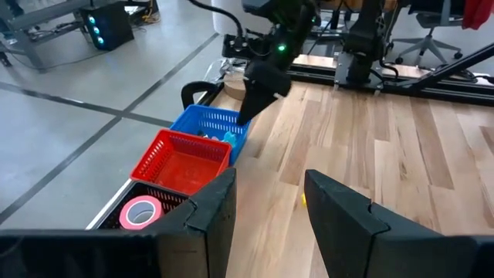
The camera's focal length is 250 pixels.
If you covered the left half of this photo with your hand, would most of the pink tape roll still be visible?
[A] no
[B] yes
[A]
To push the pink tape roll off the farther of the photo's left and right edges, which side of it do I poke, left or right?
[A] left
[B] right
[A]
